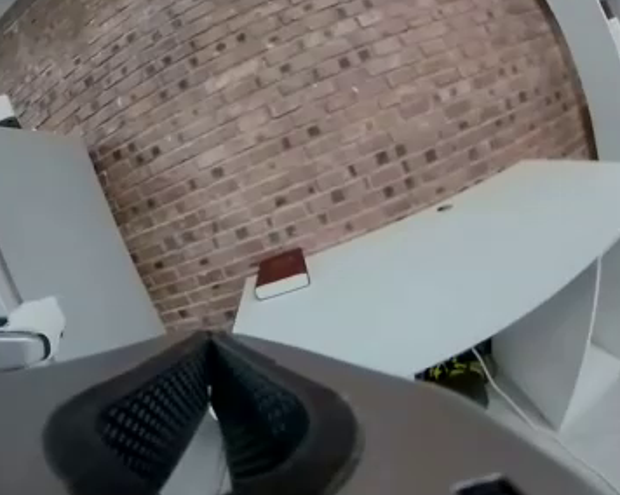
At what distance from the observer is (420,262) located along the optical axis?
27.07 inches

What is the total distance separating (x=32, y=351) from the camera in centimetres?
12.5

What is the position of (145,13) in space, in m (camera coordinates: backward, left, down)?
(-0.610, 0.559, -0.894)

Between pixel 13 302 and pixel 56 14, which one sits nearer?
pixel 13 302

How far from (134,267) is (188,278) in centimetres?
21.5

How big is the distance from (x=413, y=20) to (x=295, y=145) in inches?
26.33

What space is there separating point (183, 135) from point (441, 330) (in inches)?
35.63

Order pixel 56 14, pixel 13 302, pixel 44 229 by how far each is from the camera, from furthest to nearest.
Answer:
pixel 56 14
pixel 44 229
pixel 13 302

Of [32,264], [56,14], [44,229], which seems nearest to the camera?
[32,264]

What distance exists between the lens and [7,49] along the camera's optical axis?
472 millimetres

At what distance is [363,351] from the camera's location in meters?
0.481

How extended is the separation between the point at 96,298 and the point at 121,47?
948mm

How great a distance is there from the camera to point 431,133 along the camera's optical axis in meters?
0.911

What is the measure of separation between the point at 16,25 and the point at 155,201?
127.7 centimetres

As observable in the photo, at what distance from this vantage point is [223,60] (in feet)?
2.389

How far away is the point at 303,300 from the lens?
70.5 cm

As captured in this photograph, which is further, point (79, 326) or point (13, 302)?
point (79, 326)

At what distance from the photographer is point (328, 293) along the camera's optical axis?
0.704 m

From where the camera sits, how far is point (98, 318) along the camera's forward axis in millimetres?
589

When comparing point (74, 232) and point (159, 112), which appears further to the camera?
point (159, 112)

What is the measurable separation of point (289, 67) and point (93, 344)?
1068 millimetres

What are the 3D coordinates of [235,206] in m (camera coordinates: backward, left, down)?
(-0.888, 0.254, -0.141)

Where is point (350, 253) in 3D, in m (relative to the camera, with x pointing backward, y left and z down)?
(-0.883, -0.131, 0.020)
